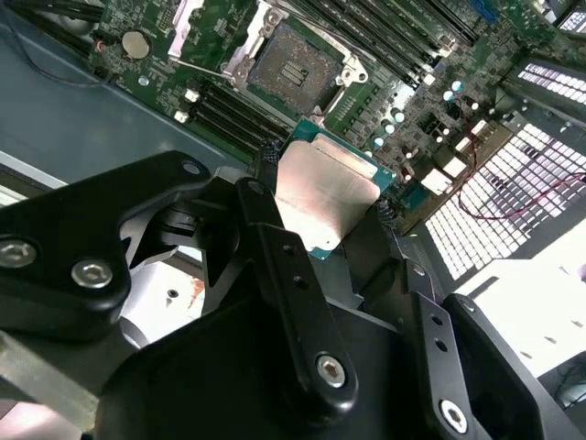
[request] Depth of the spot at pixel <290, 284> from the viewer? Answer in centimetres. Round it. Digits only.
[reply] 8
[request] Work out how far the spot at pixel <330, 198> is from the camera's viewpoint. Answer in centimetres. Round it. Digits only.
[reply] 15
[request] The spot at pixel <170, 16> or the spot at pixel <396, 293>, which one's closer?
[reply] spot at pixel <396, 293>
[request] For the spot at pixel <273, 403> and the spot at pixel <190, 300>, whose distance to the camera is larger?
[reply] spot at pixel <190, 300>
[request] Camera-to-spot at pixel <33, 272> range? Answer in centimetres. Round it. Digits only.
[reply] 6
